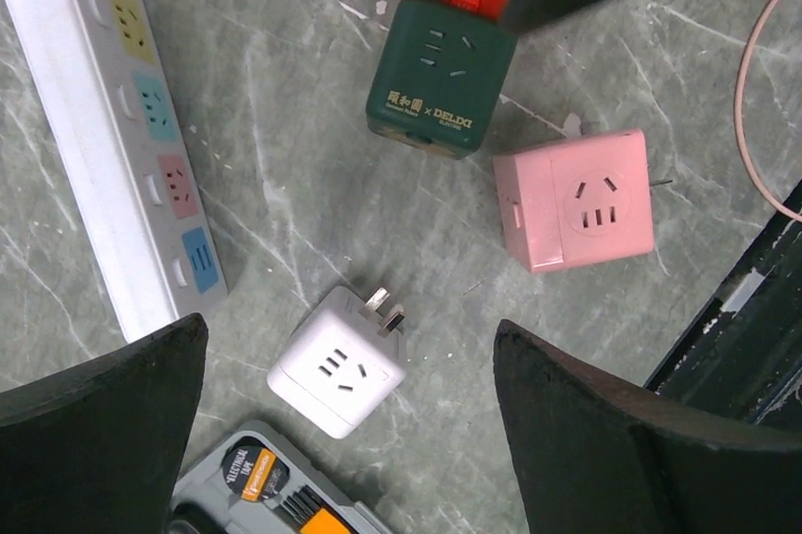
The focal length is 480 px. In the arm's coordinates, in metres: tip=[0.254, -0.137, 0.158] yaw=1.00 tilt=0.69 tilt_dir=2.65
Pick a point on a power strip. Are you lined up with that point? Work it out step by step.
Power strip: pixel (87, 41)
Spot straight below the gripper: (377, 251)
Gap right in the picture ≈ -0.121 m
Gap up in the picture ≈ 0.101 m
Picture right, in the arm's axes = (cos(yaw), sin(yaw)) = (cos(1.00), sin(1.00)) = (0.540, 0.841)
Picture up, in the arm's axes = (-sin(yaw), cos(yaw)) = (-0.841, 0.540)
Move = gap right * picture right + gap up * picture up = -0.121 * (0.540, 0.841) + 0.101 * (-0.841, 0.540) = (-0.150, -0.047) m
Target = tip + move = (0.254, -0.137) + (-0.150, -0.047) = (0.104, -0.184) m
Distance to move = sqrt((-0.150)^2 + (-0.047)^2) = 0.157 m
Lined up (within 0.02 m)? 0.157 >= 0.02, so no
